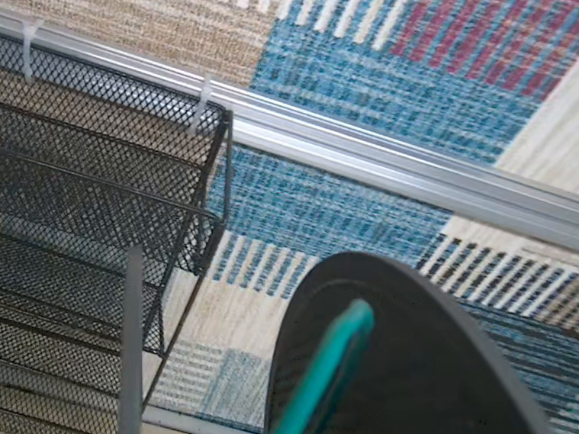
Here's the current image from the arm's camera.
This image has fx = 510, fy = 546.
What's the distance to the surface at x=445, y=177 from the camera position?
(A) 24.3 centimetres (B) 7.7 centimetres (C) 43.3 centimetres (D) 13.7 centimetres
(C)
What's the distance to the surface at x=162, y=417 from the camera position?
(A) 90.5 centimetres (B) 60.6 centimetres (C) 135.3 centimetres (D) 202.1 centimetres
(B)
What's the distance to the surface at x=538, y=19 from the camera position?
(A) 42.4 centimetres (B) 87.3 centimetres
(A)
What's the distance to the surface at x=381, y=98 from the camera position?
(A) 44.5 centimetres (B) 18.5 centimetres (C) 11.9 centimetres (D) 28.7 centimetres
(A)
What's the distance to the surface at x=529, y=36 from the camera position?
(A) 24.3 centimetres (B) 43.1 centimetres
(B)
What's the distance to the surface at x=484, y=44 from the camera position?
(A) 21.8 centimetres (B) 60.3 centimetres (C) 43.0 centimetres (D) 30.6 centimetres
(C)
